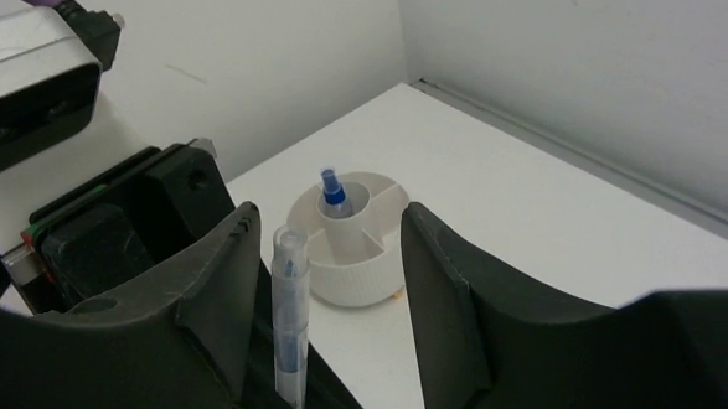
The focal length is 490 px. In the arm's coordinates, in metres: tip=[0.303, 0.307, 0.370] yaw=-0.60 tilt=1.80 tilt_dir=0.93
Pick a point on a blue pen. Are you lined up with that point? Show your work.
Blue pen: pixel (290, 376)
Spot straight below the gripper: below the picture
Error right in the picture ≈ -0.020 m
Error up in the picture ≈ -0.029 m (measured in the arm's xy plane; from this camera angle, the point appears above the landing spot)
Picture right, in the arm's axes = (cos(yaw), sin(yaw)) = (cos(-0.60), sin(-0.60)) = (0.825, -0.565)
Picture up, in the arm's axes = (-sin(yaw), cos(yaw)) = (0.565, 0.825)
Move = error right * picture right + error up * picture up = -0.020 * (0.825, -0.565) + (-0.029) * (0.565, 0.825) = (-0.033, -0.013) m
New position = tip + move = (0.303, 0.307) + (-0.033, -0.013) = (0.270, 0.294) m
Distance to move = sqrt((-0.033)^2 + (-0.013)^2) = 0.035 m
Lined up (within 0.02 m)? 0.035 >= 0.02, so no
